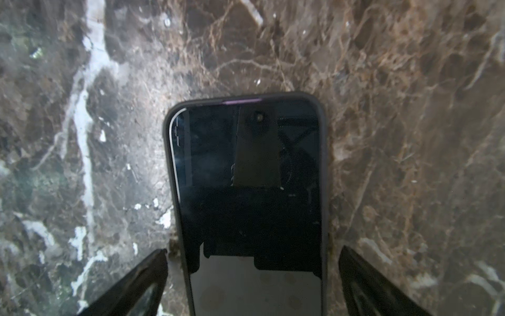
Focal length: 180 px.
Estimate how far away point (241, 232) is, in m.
0.092
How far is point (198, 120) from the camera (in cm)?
8.2
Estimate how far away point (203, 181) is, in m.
0.087
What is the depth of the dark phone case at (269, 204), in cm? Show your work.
Actual size ≈ 7.9 cm
Edges: (173, 206), (328, 203)
Size in the image = √((328 - 173)² + (206 - 203)²) = 155 px
Depth = focal length · actual size / size in the image = 180 · 7.9 / 155 = 9.2 cm
